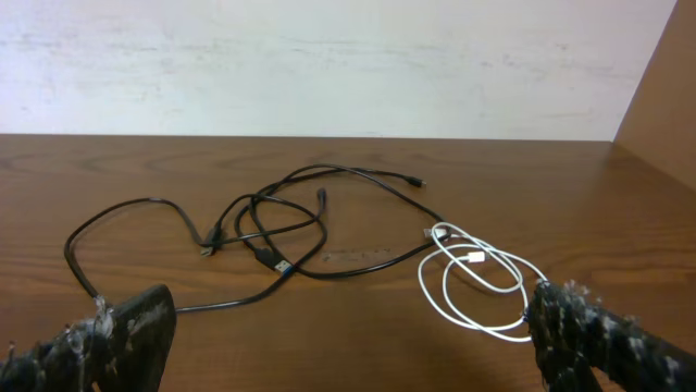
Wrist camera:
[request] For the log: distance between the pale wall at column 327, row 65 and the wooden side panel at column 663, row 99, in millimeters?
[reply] 529
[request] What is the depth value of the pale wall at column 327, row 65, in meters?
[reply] 0.554
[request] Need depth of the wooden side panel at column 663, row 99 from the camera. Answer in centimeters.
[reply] 54.7
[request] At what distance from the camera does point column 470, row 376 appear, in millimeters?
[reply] 251
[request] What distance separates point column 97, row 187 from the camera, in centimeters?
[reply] 45.4
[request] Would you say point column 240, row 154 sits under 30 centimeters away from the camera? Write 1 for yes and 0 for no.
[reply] 0
